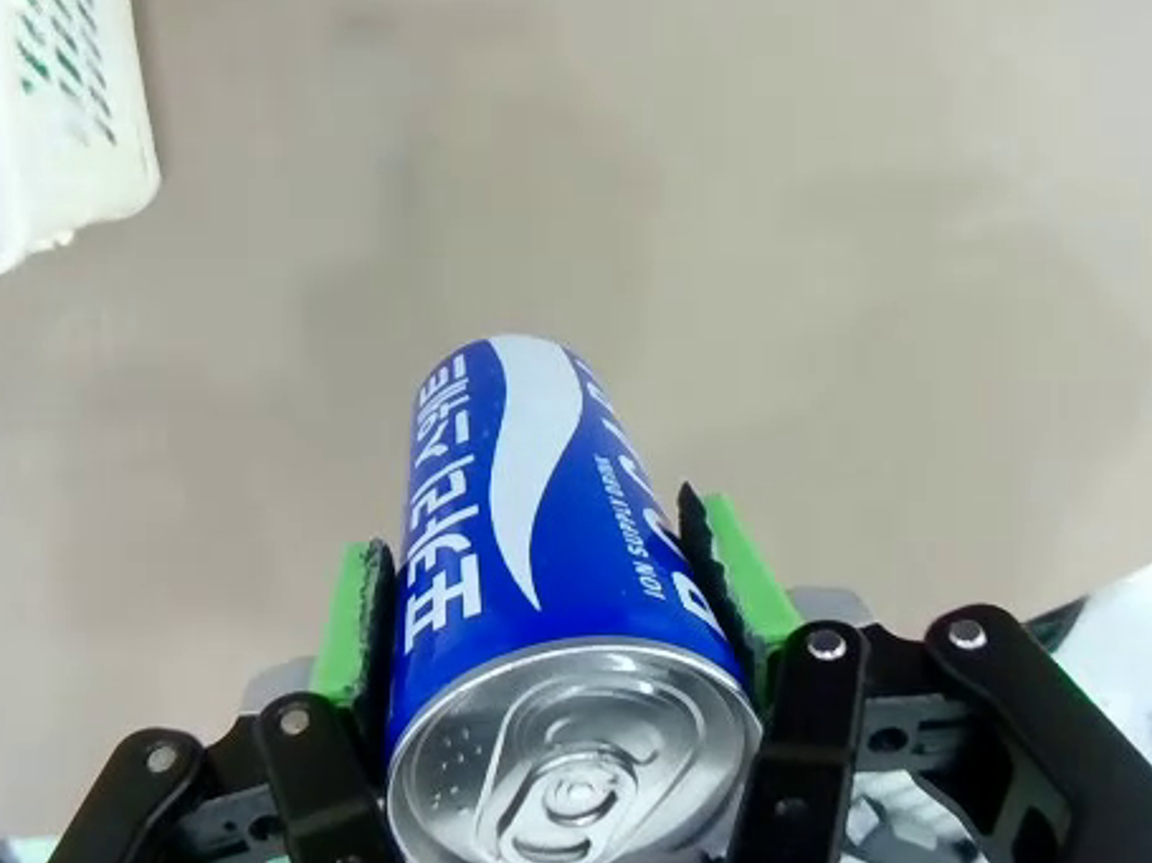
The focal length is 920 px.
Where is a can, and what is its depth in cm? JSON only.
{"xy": [573, 722], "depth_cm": 10.1}
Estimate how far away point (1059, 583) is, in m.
0.486
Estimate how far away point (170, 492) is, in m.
0.411
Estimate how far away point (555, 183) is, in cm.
40.1
